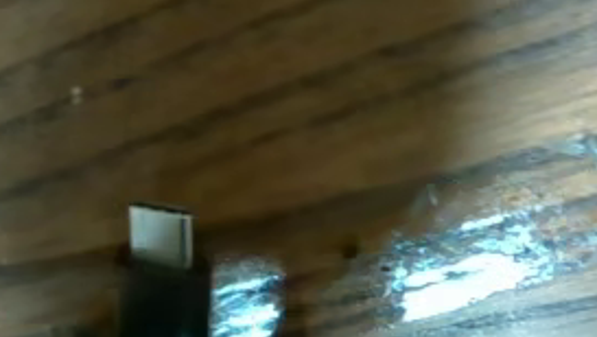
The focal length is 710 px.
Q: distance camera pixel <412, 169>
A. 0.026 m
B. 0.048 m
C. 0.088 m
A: C. 0.088 m
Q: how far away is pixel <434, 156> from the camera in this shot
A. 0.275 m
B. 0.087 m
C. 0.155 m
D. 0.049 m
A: B. 0.087 m
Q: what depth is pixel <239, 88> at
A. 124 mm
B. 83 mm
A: B. 83 mm
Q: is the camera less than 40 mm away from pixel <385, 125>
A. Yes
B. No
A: B. No
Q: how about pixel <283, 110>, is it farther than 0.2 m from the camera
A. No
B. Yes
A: A. No
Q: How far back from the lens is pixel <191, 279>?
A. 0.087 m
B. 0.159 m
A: A. 0.087 m
